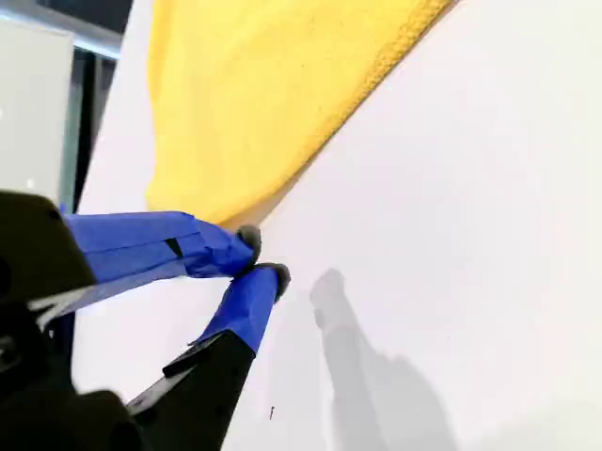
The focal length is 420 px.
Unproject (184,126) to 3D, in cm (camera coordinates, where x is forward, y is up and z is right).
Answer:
(29.9, 6.9, -8.4)

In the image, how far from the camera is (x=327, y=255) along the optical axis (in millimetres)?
162

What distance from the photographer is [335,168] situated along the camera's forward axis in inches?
6.50

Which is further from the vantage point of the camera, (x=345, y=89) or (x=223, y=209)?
(x=223, y=209)

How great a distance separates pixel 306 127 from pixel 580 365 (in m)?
0.126

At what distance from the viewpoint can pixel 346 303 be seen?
0.152 metres

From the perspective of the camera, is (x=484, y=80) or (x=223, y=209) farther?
(x=223, y=209)

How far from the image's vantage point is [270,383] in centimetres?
18.1

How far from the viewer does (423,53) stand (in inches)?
5.41

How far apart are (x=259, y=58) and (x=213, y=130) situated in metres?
0.058

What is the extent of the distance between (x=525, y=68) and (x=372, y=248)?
0.069 m

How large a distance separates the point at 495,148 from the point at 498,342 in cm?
5.1

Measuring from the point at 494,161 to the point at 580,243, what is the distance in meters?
0.031

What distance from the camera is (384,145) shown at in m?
0.147

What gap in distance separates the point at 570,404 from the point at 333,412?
0.259ft

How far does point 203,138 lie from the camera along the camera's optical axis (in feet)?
0.875

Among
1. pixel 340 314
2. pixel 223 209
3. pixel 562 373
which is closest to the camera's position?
pixel 562 373

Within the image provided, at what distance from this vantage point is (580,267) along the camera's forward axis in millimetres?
96

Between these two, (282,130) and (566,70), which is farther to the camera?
(282,130)

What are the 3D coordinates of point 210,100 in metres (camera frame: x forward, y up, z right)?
(0.266, 0.078, -0.059)

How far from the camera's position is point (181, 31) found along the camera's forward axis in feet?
1.062

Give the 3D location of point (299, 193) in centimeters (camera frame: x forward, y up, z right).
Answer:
(18.1, 1.4, -0.2)

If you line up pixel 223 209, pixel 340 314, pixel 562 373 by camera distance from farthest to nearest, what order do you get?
pixel 223 209 > pixel 340 314 > pixel 562 373
